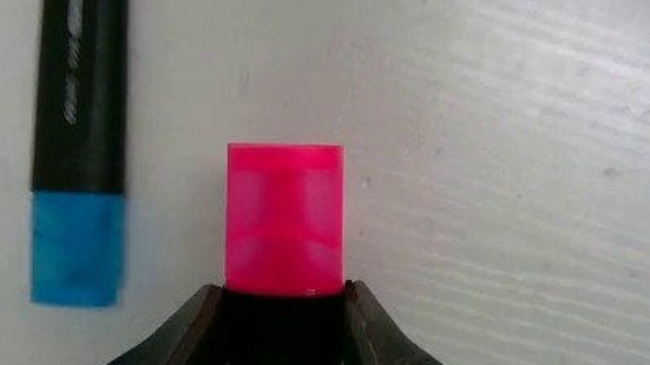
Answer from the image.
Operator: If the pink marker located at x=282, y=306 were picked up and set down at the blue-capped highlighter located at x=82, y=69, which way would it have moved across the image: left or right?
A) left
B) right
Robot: A
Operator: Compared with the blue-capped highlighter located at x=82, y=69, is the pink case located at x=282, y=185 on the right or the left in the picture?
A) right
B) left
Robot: A
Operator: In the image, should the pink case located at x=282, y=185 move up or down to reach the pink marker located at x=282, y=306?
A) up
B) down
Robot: B
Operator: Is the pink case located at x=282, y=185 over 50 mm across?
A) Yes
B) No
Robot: B
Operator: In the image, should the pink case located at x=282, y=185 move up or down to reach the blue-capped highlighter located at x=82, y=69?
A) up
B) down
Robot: A
